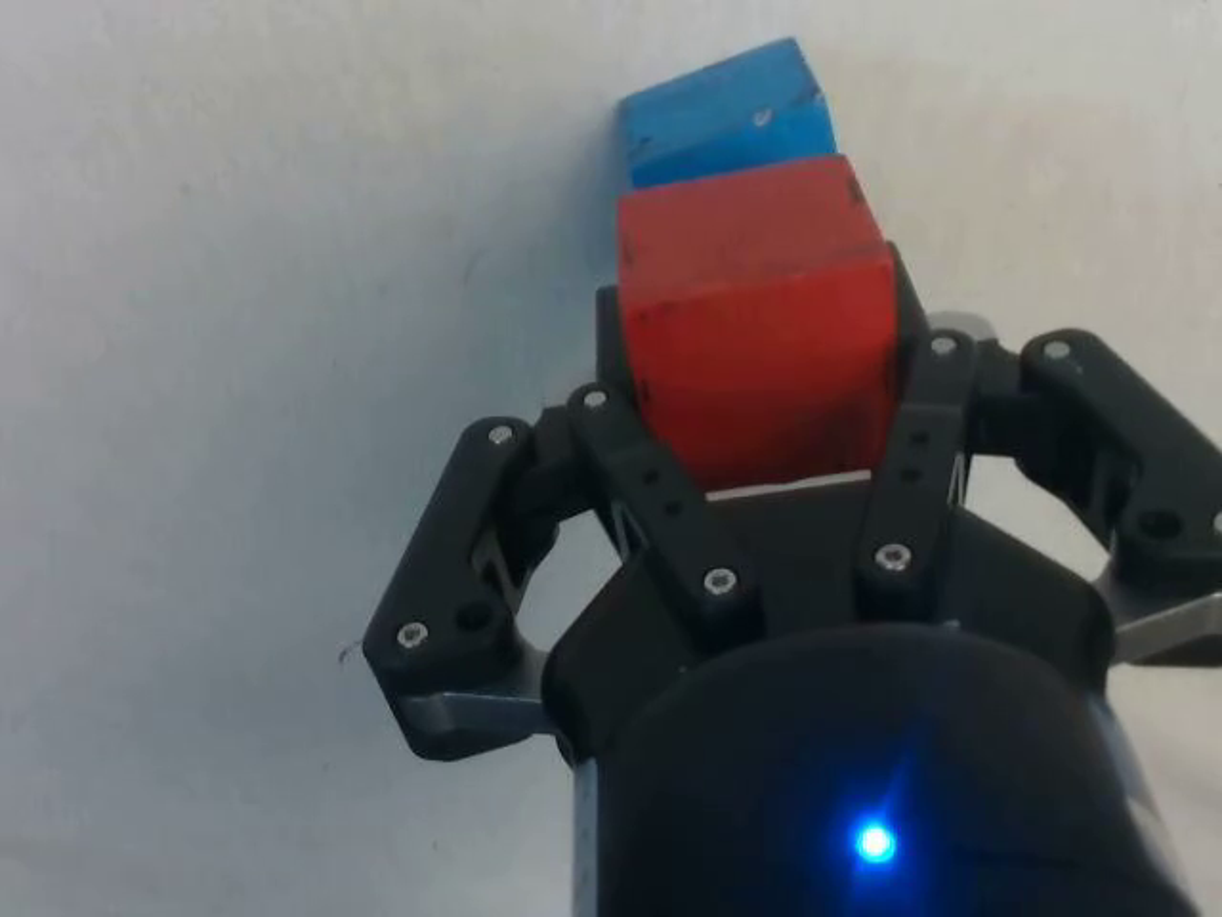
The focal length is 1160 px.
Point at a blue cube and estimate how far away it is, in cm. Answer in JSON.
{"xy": [753, 109], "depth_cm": 28.4}
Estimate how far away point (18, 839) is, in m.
0.506
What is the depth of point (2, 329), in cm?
35.7
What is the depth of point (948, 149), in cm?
33.4
